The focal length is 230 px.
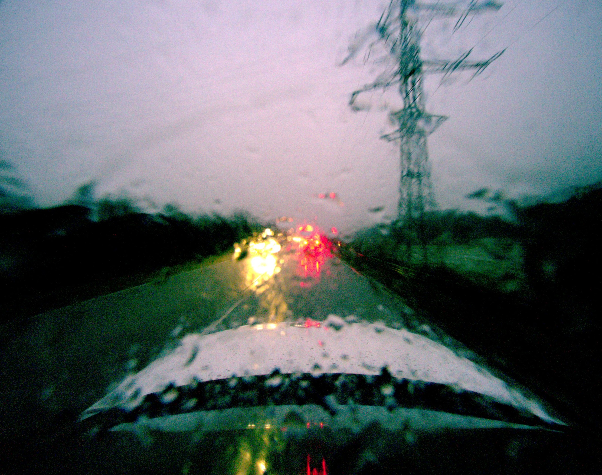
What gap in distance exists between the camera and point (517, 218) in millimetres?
5227

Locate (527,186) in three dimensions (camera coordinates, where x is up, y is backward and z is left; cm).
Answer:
(106, -483, -476)

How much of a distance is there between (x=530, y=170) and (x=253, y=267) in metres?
10.7

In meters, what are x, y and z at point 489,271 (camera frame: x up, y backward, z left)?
(-0.79, -5.15, -4.23)

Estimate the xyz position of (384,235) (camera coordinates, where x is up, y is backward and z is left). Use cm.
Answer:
(1, -1059, -374)

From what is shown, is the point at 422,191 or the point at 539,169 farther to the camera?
the point at 422,191

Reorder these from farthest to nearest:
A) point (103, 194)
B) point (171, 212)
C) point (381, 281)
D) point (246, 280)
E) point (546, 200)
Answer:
point (171, 212)
point (103, 194)
point (246, 280)
point (381, 281)
point (546, 200)

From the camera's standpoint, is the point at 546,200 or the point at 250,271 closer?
the point at 546,200

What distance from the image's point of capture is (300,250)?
21855 mm

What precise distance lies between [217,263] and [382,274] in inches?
381

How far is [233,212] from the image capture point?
39.2m

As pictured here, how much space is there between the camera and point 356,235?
15580 millimetres

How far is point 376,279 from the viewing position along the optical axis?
8068 millimetres

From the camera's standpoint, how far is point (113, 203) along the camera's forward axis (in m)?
14.7

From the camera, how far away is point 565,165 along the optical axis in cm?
421

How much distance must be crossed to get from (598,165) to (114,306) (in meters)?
10.1

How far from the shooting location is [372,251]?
1189cm

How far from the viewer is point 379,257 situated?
34.5ft

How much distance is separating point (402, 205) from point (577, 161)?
2233 centimetres

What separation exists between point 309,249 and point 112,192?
15.5 meters

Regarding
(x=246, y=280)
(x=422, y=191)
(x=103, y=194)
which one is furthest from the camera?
(x=422, y=191)

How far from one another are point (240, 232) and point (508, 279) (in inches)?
1372

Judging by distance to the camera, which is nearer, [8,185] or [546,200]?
[546,200]
